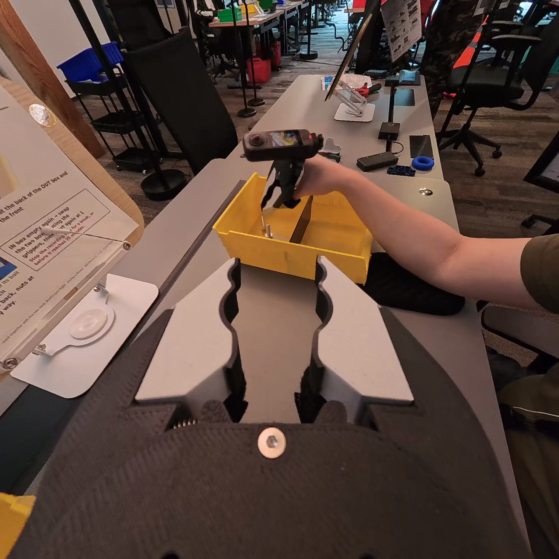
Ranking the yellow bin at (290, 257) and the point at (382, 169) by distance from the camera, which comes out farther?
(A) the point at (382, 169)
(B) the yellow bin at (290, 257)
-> (A) the point at (382, 169)
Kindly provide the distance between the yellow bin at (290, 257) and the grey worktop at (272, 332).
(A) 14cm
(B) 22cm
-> (A) 14cm
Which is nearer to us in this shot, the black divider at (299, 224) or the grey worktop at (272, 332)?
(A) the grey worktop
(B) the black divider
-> (A) the grey worktop
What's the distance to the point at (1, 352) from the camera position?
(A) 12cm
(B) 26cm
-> (B) 26cm
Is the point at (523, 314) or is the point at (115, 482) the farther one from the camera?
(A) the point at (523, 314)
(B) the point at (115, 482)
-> (A) the point at (523, 314)
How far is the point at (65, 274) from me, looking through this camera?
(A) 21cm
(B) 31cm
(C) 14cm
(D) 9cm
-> (B) 31cm
